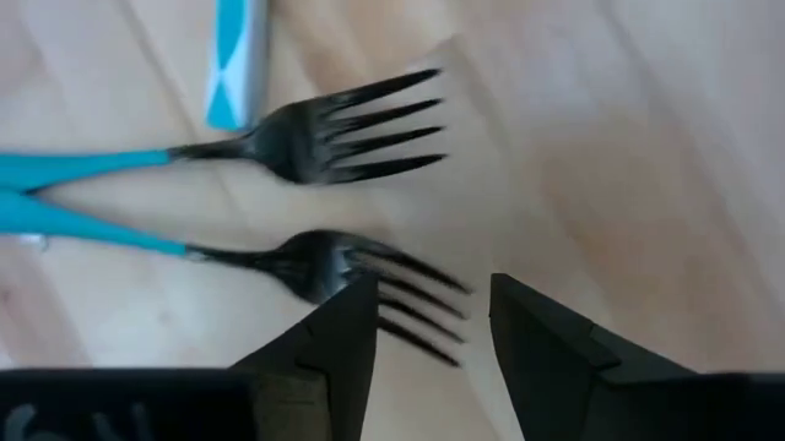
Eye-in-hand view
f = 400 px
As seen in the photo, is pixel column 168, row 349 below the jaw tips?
yes

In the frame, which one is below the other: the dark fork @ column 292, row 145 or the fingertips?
the fingertips

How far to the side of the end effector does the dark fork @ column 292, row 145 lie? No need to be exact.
4 centimetres left

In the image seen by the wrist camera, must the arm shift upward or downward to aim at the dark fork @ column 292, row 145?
up

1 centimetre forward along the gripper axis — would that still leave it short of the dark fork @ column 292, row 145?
yes

